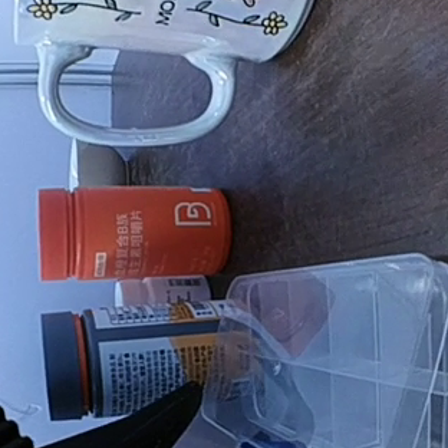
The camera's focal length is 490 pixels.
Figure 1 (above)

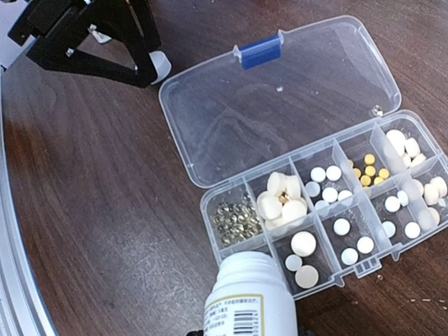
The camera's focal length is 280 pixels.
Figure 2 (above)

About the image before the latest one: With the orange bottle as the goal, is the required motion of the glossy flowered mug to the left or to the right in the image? left
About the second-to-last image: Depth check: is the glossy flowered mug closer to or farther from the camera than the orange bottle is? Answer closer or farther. closer
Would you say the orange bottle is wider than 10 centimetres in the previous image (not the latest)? nope
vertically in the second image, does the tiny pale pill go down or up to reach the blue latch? up
